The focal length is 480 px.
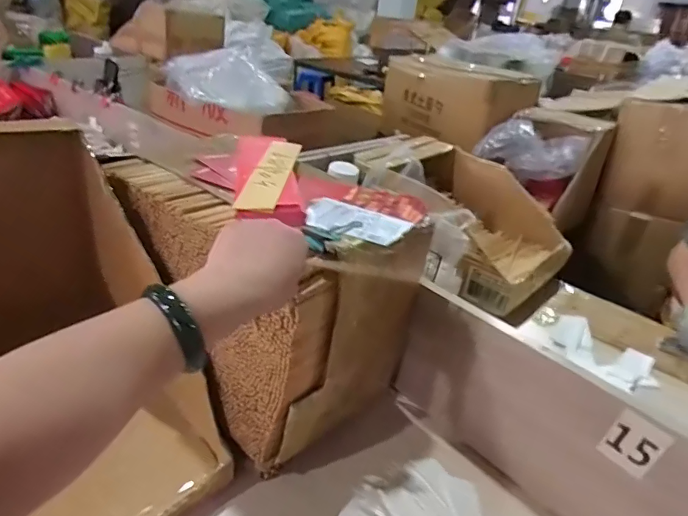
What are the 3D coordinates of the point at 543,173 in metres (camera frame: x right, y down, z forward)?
(0.579, -0.245, 1.445)

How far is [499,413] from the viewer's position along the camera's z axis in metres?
0.681

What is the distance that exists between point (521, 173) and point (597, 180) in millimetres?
255

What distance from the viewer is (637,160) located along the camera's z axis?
57.15 inches

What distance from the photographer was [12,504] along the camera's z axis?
24.0 cm

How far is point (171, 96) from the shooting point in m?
1.182

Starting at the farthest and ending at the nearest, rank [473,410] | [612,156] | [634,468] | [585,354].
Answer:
[612,156], [585,354], [473,410], [634,468]

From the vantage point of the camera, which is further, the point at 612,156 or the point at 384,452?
the point at 612,156

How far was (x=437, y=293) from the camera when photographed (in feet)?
2.158

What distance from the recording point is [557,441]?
0.662m

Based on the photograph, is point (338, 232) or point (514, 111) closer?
point (338, 232)

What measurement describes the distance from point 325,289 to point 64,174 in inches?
25.60

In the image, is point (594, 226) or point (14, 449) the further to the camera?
point (594, 226)

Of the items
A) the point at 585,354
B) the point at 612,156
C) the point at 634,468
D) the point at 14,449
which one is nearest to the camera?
the point at 14,449

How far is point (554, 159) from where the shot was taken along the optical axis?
4.670 ft

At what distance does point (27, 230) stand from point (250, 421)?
2.008 ft

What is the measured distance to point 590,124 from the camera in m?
1.385

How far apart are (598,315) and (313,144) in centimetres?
72.8

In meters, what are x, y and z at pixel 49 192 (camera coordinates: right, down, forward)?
(-0.545, -0.120, 0.864)

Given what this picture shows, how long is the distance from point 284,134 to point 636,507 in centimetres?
88.9

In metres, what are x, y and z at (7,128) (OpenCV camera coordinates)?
(-0.491, -0.188, 0.679)

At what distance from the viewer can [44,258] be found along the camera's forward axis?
952mm

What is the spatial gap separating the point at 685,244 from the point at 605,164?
0.482 meters
